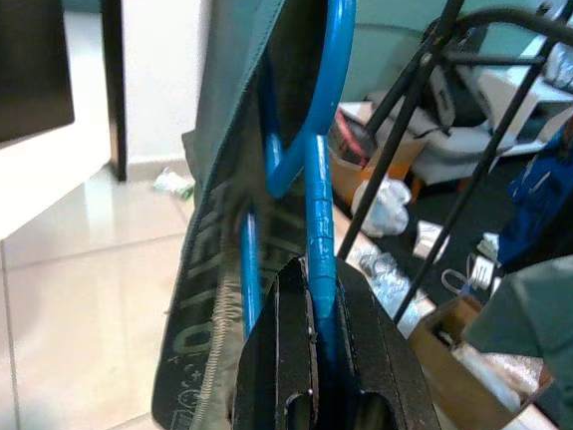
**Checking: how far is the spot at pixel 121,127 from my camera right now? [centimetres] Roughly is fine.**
It's 137 cm away.

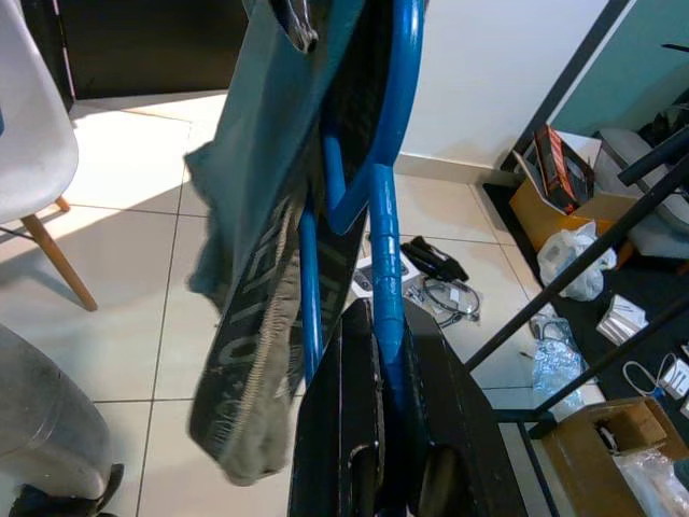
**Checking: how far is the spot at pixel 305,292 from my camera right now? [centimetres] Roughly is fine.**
It's 12 cm away.

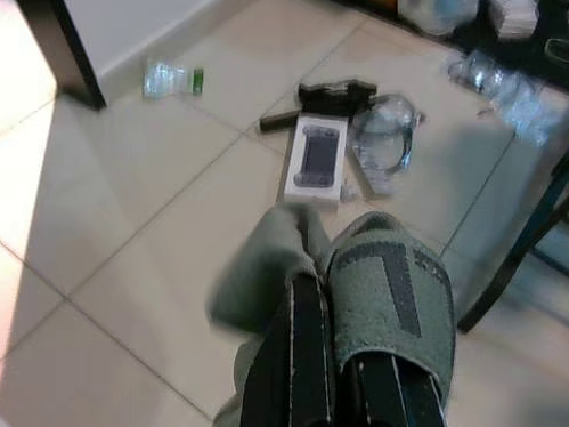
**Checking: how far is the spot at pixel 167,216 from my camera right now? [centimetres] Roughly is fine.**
It's 101 cm away.

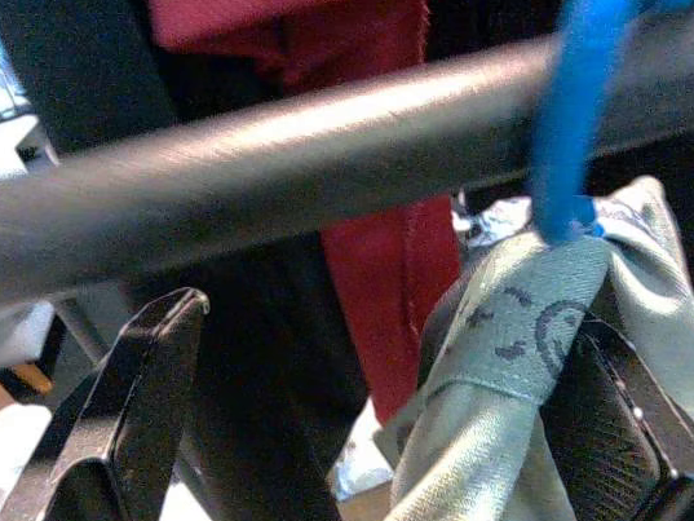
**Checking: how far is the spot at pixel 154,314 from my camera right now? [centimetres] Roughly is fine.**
It's 9 cm away.

